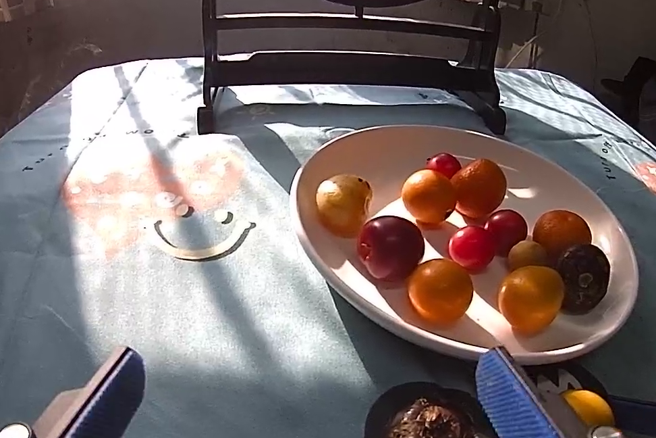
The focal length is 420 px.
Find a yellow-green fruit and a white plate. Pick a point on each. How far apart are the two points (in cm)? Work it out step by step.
Yellow-green fruit: at (344, 197), depth ≈ 26.6 cm
White plate: at (385, 154), depth ≈ 35.3 cm
Gap in the image plane ≈ 6.2 cm
Depth gap = 35.3 − 26.6 = 8.7 cm
Straight-line distance = √(gap in the image plane² + depth gap²) = √(6.2² + 8.7²) = 10.7 cm
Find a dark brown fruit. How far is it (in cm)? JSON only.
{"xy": [584, 267], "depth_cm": 21.8}
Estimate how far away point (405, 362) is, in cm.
21.0
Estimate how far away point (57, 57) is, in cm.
93.2
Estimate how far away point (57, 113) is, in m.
0.44
